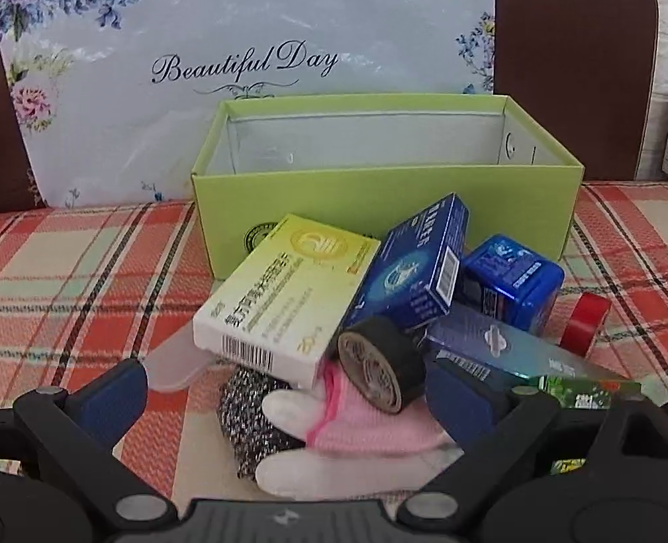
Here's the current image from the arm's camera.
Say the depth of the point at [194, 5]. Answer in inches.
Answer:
14.7 in
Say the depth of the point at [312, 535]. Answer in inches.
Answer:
2.2 in
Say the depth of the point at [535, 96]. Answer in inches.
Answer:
17.6 in
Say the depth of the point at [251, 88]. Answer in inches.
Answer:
16.7 in
